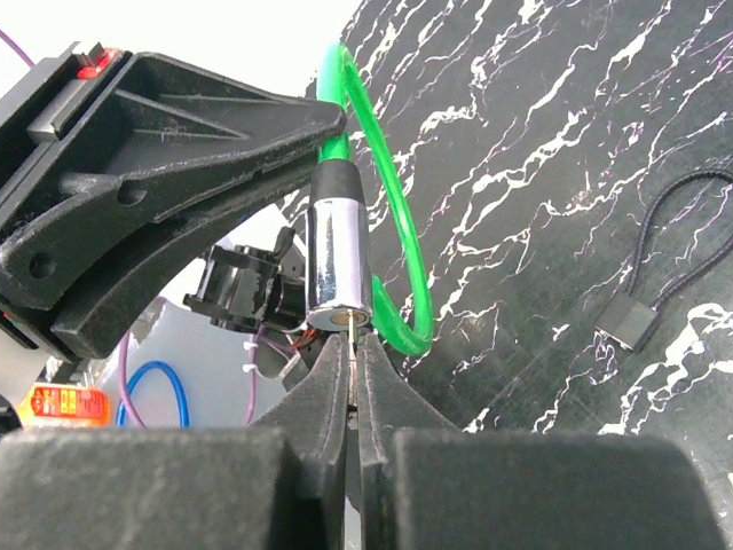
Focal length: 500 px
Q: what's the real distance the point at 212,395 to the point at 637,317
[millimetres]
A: 517 mm
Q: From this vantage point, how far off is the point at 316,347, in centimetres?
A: 55.2 cm
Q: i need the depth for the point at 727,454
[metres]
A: 0.309 m
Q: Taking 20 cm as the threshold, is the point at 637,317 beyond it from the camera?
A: Yes
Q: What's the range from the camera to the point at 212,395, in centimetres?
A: 65.4 cm
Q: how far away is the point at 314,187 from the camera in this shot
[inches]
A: 6.8 in
